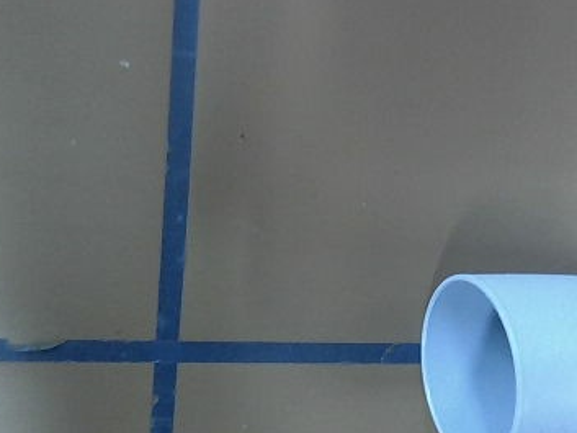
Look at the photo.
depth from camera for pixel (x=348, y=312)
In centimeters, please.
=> 33.9 centimetres
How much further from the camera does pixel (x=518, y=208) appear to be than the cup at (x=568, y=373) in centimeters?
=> 6.5 centimetres
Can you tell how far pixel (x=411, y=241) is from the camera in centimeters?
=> 33.9 centimetres
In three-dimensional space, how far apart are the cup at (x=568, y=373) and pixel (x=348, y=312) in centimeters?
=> 9.8 centimetres
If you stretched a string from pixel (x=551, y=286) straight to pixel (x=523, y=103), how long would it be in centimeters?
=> 8.3 centimetres
